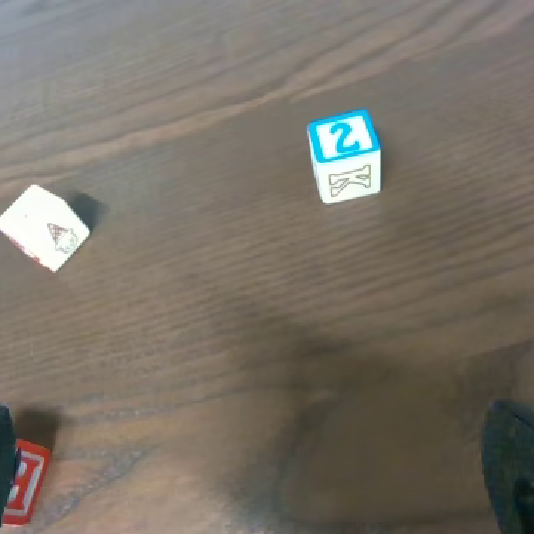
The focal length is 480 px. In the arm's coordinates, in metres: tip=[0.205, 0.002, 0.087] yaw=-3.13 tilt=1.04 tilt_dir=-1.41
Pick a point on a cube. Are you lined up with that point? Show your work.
Cube: at (343, 140)
Spot straight below the gripper: (308, 508)
Gap right in the picture ≈ 0.032 m
Gap up in the picture ≈ 0.150 m
Picture right, in the arm's axes = (cos(yaw), sin(yaw)) = (cos(-3.13), sin(-3.13)) = (-1.000, -0.012)
Picture up, in the arm's axes = (-sin(yaw), cos(yaw)) = (0.012, -1.000)
Move = gap right × picture right + gap up × picture up = 0.032 × (-1.000, -0.012) + 0.150 × (0.012, -1.000) = (-0.030, -0.150) m
Target = tip + move = (0.205, 0.002) + (-0.030, -0.150) = (0.175, -0.148) m
Distance to move = √((-0.030)² + (-0.150)²) = 0.153 m
Lined up (within 0.02 m)? 0.153 ≥ 0.02, so no
